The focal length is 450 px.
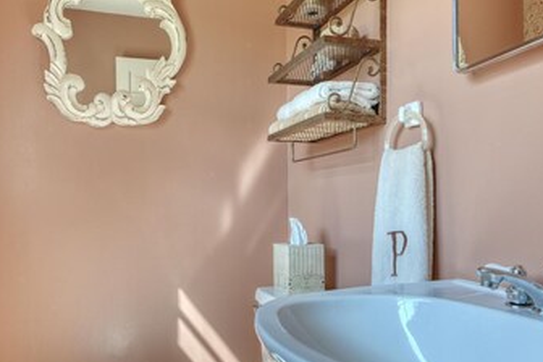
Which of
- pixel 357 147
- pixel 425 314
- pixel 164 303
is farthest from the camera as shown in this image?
pixel 164 303

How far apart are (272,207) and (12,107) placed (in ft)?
3.59

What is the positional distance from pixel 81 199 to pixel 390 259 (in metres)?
1.18

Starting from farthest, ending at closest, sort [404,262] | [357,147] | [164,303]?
[164,303] > [357,147] > [404,262]

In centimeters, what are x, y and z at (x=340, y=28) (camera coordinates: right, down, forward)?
(22, -51, 156)

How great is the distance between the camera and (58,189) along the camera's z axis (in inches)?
65.4

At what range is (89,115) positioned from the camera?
1699 millimetres

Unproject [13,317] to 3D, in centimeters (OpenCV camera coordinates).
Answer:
(-97, 51, 157)

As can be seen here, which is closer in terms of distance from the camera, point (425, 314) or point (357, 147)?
point (425, 314)

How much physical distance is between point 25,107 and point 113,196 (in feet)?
1.51

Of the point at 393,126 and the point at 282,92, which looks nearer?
the point at 393,126

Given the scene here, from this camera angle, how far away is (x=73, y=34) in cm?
171

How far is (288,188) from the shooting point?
197 cm

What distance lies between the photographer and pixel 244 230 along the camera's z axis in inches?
74.6

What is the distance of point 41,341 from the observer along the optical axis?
1589 millimetres

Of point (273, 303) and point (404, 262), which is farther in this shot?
point (404, 262)

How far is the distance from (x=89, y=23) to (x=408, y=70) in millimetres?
1221

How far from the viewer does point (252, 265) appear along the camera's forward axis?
1889 mm

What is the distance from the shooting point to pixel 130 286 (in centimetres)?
171

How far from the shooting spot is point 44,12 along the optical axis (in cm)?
169

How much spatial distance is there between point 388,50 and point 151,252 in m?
1.13

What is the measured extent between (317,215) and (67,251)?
974mm

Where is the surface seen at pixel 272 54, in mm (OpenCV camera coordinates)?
(-4, -548, 2010)
